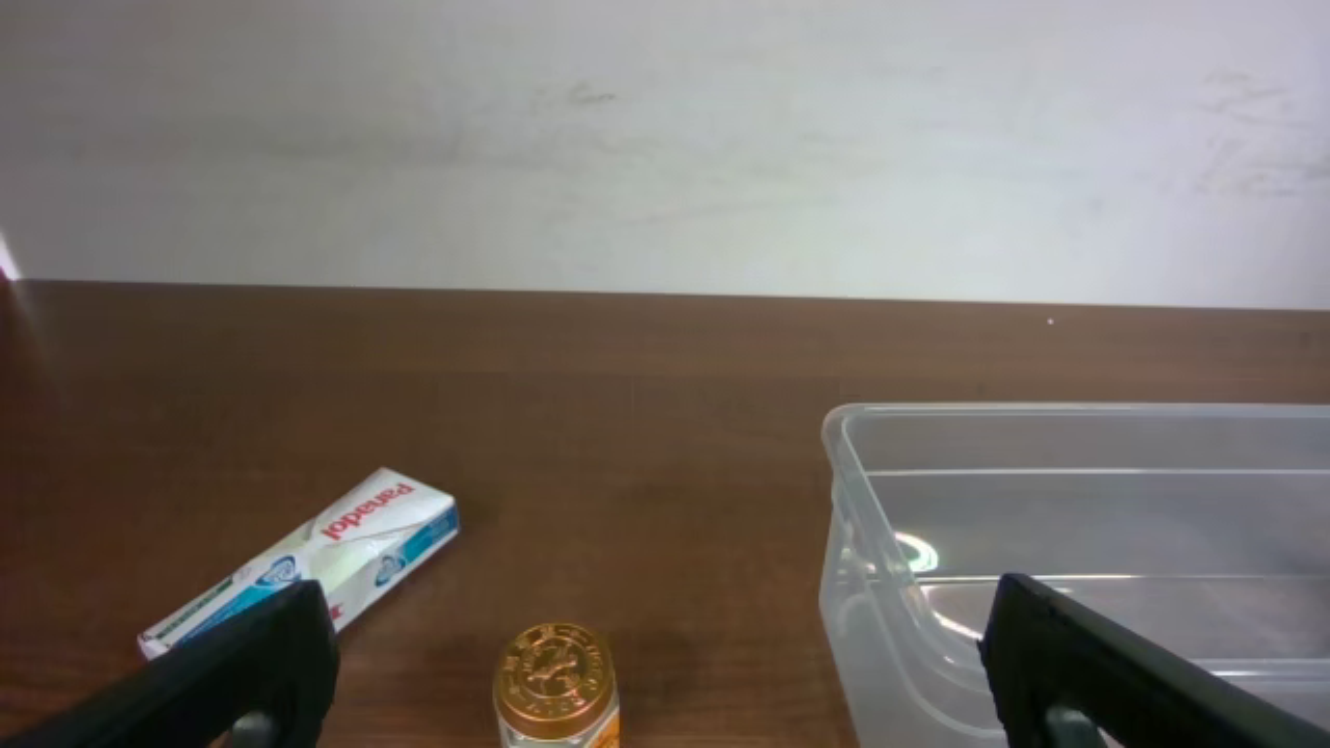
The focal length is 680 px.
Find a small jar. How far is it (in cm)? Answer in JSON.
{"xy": [555, 695], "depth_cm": 21.7}
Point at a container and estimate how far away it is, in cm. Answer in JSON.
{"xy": [1152, 505], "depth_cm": 31.5}
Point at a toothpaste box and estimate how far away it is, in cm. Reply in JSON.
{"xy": [385, 526], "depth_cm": 31.3}
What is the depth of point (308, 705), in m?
0.088
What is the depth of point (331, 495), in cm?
37.4
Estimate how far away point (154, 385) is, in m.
0.465
